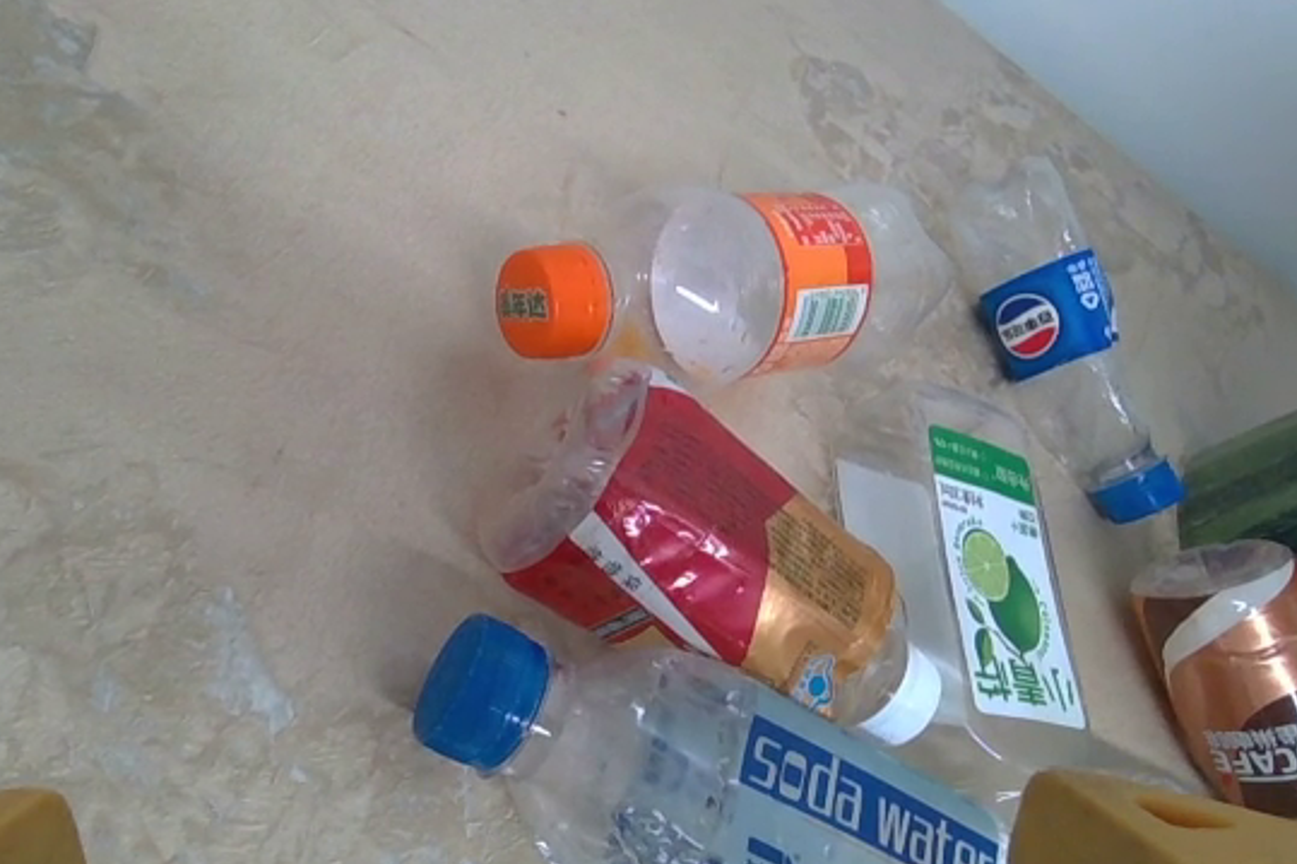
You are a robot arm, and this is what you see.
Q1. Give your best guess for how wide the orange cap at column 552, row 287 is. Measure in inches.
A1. I'd estimate 1.2 in.

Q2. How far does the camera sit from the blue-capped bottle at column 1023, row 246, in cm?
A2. Around 39.5 cm.

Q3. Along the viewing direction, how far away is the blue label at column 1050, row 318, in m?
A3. 0.382 m or so.

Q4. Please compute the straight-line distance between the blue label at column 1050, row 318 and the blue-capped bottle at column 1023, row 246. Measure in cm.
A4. roughly 3.6 cm

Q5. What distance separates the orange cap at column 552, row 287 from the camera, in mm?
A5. Approximately 241 mm.

